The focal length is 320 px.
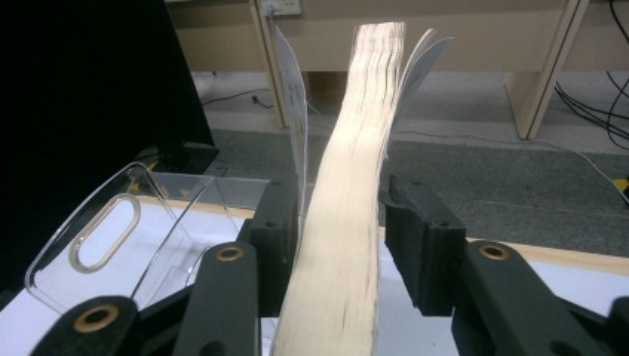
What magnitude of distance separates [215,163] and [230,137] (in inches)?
9.22

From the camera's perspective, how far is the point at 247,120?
1.920 m

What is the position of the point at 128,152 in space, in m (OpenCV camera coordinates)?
(-0.823, -0.117, 1.422)

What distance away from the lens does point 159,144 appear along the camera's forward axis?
4.914 feet

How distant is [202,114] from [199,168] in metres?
0.322

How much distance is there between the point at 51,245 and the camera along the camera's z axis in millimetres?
246

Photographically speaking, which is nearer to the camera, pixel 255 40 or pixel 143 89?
pixel 143 89

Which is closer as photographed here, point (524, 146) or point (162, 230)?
point (162, 230)

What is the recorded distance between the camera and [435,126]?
164.5 centimetres

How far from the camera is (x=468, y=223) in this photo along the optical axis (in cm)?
118.8

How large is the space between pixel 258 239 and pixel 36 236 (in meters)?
1.380

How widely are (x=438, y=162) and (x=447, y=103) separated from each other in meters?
0.522

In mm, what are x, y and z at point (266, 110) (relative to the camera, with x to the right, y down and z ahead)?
(-294, -419, 1991)

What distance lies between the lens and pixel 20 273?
1.050 metres

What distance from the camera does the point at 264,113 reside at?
1.963 meters

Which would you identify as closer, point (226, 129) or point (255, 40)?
point (255, 40)

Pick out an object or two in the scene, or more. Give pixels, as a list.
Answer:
- book (349, 184)

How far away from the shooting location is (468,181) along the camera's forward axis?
1.340 metres
